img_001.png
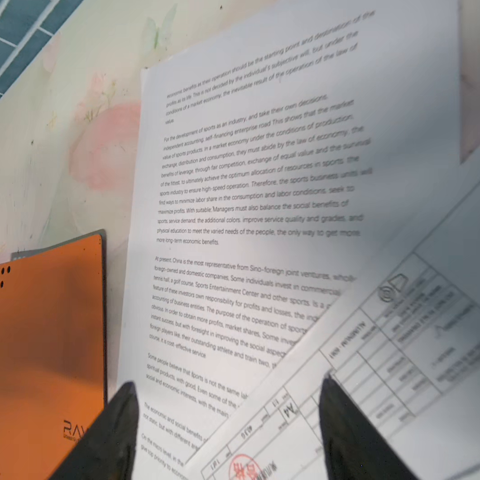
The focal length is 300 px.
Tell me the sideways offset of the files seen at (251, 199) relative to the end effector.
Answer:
0.019 m to the right
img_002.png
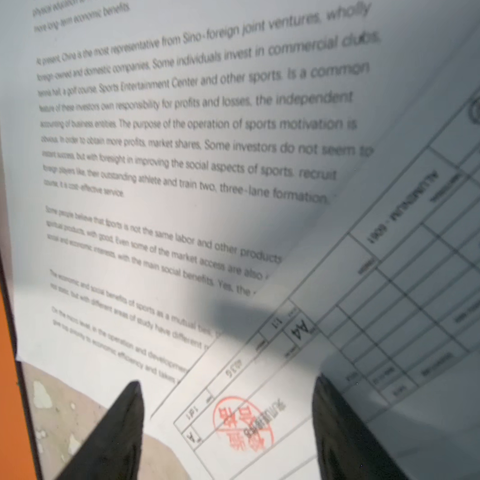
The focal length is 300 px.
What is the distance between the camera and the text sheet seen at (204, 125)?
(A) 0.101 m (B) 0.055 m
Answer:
A
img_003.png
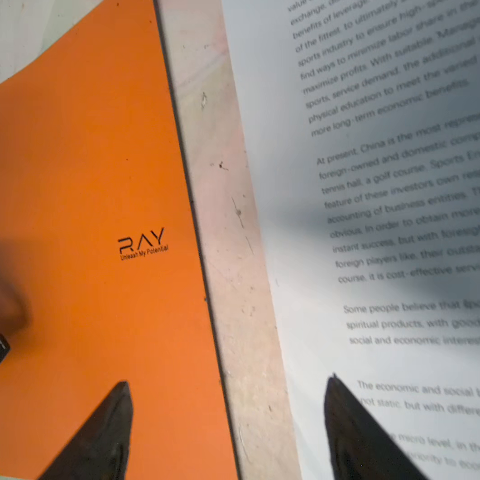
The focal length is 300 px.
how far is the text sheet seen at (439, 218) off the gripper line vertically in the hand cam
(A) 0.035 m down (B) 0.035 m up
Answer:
B
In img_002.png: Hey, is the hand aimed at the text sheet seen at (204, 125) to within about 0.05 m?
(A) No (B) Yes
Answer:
A
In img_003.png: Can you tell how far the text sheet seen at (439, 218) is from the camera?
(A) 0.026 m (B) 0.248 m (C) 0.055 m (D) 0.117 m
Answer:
D
